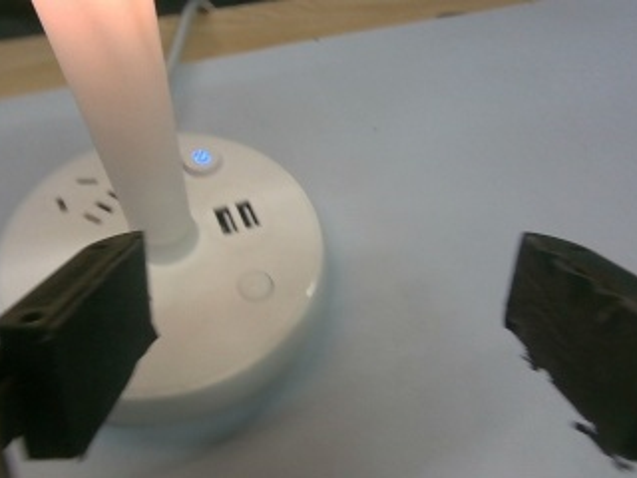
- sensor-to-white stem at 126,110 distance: 10.0 cm.
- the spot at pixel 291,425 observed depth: 15.1 cm.
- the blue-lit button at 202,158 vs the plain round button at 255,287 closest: The plain round button.
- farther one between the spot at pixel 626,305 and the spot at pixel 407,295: The spot at pixel 407,295.
